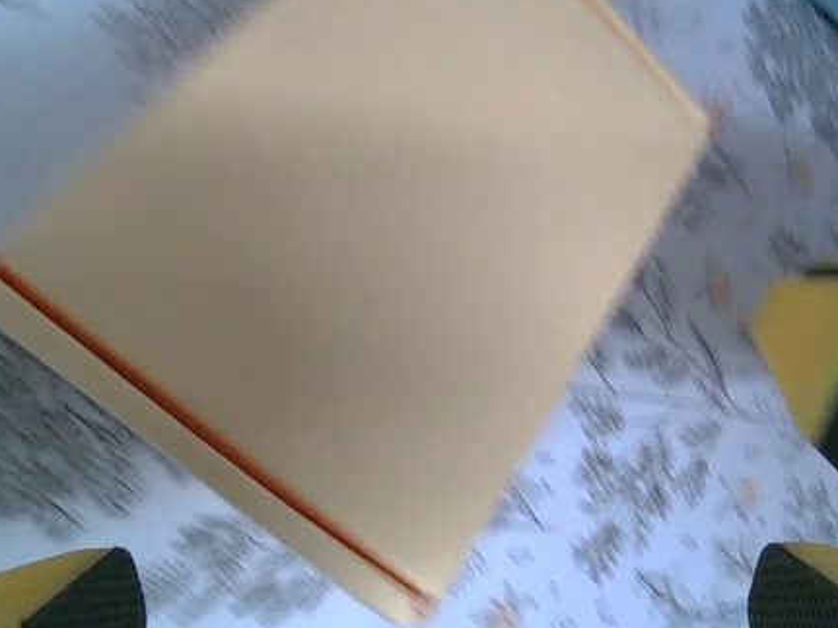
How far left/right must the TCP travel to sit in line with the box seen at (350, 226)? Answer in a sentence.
With respect to the gripper tips, the lateral displacement of the box seen at (350, 226) is 1.9 cm left.

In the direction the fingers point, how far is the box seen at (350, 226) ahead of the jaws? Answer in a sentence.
The approach-axis offset between the TCP and the box seen at (350, 226) is 7.5 cm.

